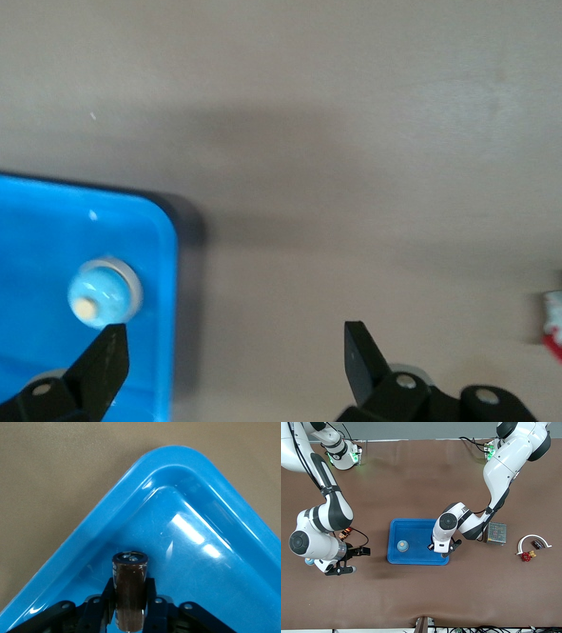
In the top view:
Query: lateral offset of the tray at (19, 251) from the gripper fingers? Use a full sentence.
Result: The arm's lateral step to align the jaws with the tray at (19, 251) is 9.3 inches left.
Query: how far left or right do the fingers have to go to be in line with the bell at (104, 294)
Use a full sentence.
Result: Compared with the fingertips, the bell at (104, 294) sits off to the side by 4.9 inches left.
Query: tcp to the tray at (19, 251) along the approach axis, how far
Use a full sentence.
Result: Only counting the approach direction, the tray at (19, 251) is forward of the fingertip plane by 8.4 inches.
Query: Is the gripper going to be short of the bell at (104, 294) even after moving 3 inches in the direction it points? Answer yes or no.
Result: Yes
